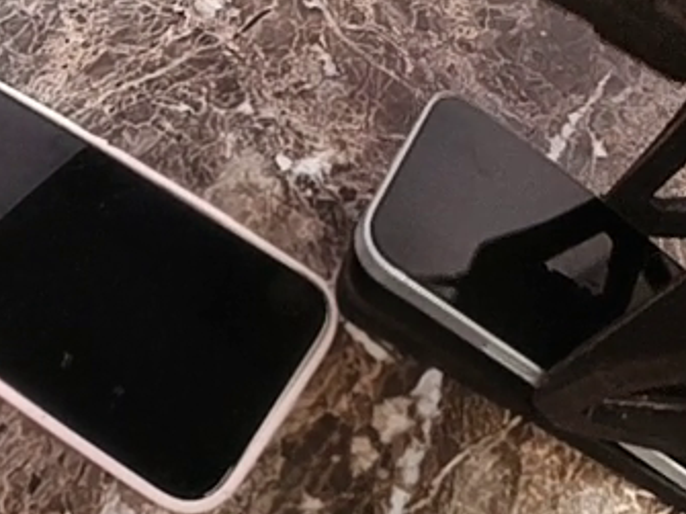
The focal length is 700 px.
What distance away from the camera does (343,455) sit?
0.185 m

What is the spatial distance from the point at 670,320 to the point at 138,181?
14.4 cm

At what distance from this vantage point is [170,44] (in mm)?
238

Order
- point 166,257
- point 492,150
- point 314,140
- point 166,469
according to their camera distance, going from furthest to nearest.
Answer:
1. point 314,140
2. point 492,150
3. point 166,257
4. point 166,469

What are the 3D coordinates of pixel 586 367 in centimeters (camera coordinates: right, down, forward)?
(5.5, 2.4, 15.1)

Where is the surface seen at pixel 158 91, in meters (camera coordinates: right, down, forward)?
(-0.061, -0.056, 0.227)

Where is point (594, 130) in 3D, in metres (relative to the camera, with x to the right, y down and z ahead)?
(0.099, -0.052, 0.265)

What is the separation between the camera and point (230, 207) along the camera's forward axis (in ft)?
0.697

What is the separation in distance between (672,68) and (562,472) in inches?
5.06

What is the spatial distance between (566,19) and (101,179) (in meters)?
0.213

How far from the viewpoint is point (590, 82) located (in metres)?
0.278

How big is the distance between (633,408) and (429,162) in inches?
3.44

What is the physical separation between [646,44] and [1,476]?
0.177 meters

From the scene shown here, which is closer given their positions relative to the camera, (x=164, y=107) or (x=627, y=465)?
(x=627, y=465)

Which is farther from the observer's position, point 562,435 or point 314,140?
point 314,140

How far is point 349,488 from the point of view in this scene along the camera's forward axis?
0.594 feet

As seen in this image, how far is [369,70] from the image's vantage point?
0.251 metres

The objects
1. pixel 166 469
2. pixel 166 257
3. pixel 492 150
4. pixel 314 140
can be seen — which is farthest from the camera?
pixel 314 140

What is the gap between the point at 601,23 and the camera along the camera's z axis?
112 millimetres

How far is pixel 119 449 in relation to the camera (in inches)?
6.36

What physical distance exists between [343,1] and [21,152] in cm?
13.8

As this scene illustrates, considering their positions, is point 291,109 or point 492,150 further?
point 291,109

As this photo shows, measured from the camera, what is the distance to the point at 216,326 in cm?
18.1
